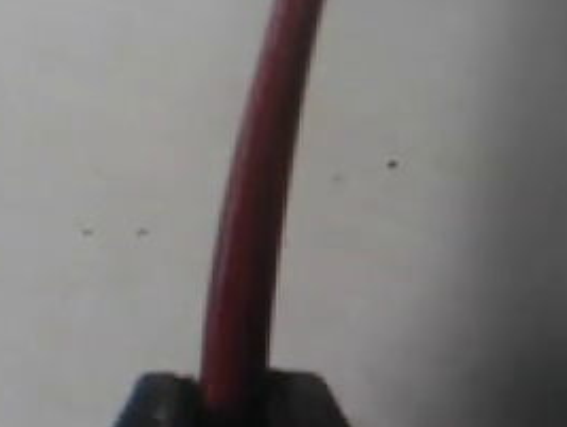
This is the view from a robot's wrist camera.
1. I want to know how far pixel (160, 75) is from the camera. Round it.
About 14 cm from the camera.
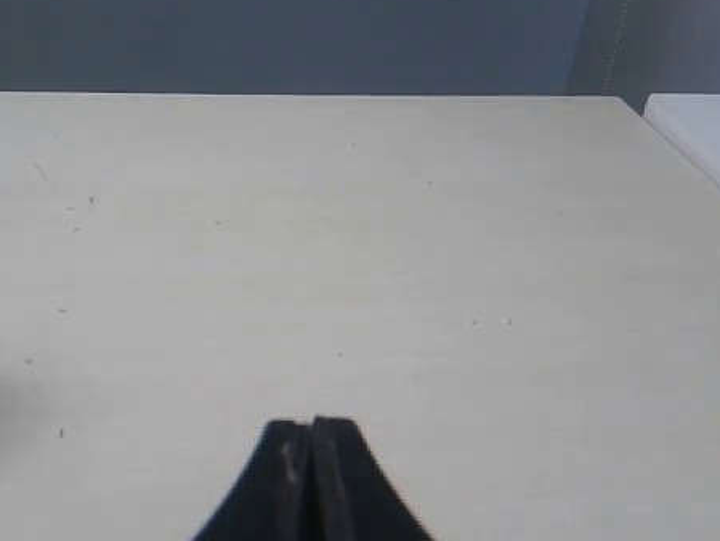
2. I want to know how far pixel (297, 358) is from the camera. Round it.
About 39 cm from the camera.
